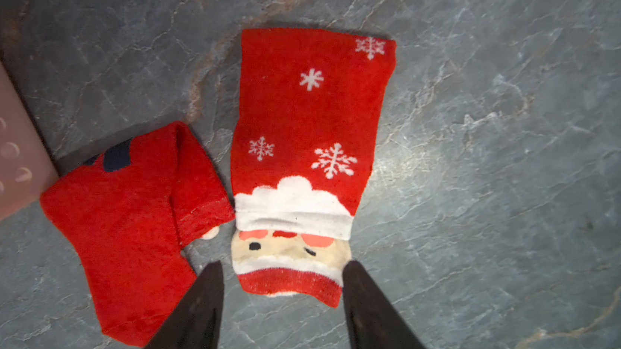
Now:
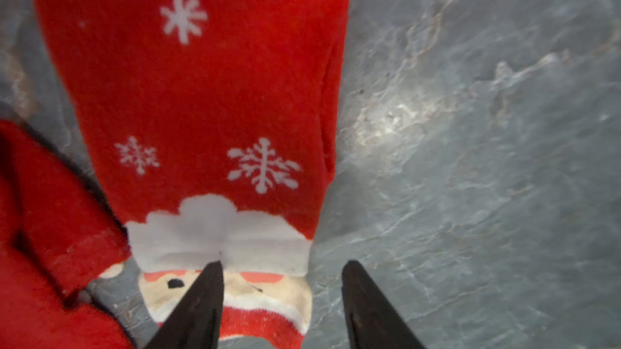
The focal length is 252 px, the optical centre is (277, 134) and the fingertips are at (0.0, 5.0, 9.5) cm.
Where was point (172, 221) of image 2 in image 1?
[269, 194]
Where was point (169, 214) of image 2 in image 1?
[269, 189]
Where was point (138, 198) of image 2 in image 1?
[252, 176]
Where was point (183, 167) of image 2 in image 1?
[287, 157]
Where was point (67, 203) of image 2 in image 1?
[202, 178]
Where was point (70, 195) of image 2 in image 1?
[205, 173]
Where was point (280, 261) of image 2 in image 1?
[333, 228]
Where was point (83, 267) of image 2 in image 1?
[199, 225]
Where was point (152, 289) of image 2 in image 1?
[239, 247]
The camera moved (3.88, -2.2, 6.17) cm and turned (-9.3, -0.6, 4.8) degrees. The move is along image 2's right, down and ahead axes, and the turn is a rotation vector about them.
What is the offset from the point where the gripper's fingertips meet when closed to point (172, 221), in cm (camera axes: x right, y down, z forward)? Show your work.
In image 1: (269, 194)
Lens distortion: small
Without the rotation = (269, 194) rotated by (9.3, 0.6, -4.8) degrees = (275, 152)
Shift in x = 275 - 172 = 103 px
Pixels from centre = 275 - 277 = -2 px
Depth = (focal length × move right - pixels from centre × move ahead) / shift = (252 × 3.88 - (-2) × 6.17) / 103 = (977.76 - (-12.34)) / 103 = 990.1 / 103 = 9.6 cm
Right of the camera ≈ -4.0 cm
Down from the camera ≈ 3.1 cm
From the fingertips = (right, down, depth) - fingertips = (-4.0, 3.1, 9.6) - (0.0, 5.0, 9.5) = (-4.0, -1.9, 0.1) cm
If I closed now, would that point be between the fingertips? maybe
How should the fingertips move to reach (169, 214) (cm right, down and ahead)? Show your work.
In image 1: (269, 189)
Lens distortion: small
Without the rotation = (269, 189) rotated by (9.3, 0.6, -4.8) degrees = (275, 148)
Shift in x = 275 - 169 = 106 px
Pixels from centre = 275 - 277 = -2 px
Depth = (focal length × move right - pixels from centre × move ahead) / shift = (252 × 3.88 - (-2) × 6.17) / 106 = (977.76 - (-12.34)) / 106 = 990.1 / 106 = 9.3 cm
Right of the camera ≈ -4.0 cm
Down from the camera ≈ 2.8 cm
From the fingertips = (right, down, depth) - fingertips = (-4.0, 2.8, 9.3) - (0.0, 5.0, 9.5) = (-4.0, -2.2, -0.2) cm
If I closed now, would that point be between the fingertips? no
